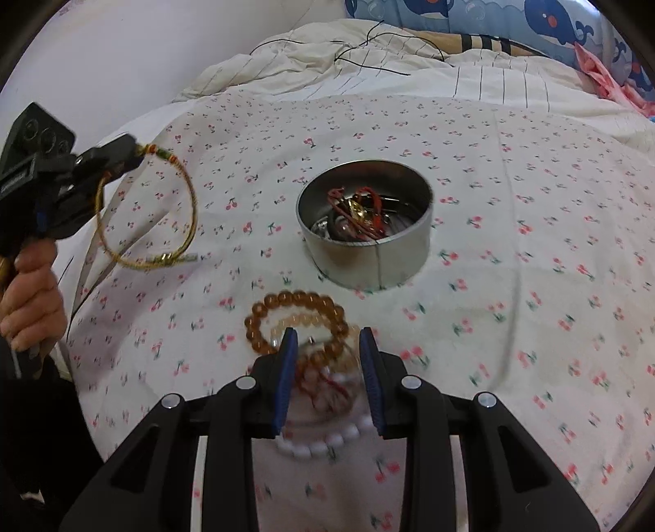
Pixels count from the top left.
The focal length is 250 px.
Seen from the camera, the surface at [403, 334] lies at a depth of 15.2 cm.
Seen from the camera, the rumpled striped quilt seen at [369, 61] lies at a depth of 54.4 cm.
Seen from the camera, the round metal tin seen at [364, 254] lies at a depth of 15.1 cm.
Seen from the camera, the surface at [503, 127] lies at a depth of 25.1 cm.
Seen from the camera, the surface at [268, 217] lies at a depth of 24.8 cm.
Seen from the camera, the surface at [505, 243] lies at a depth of 15.9 cm.
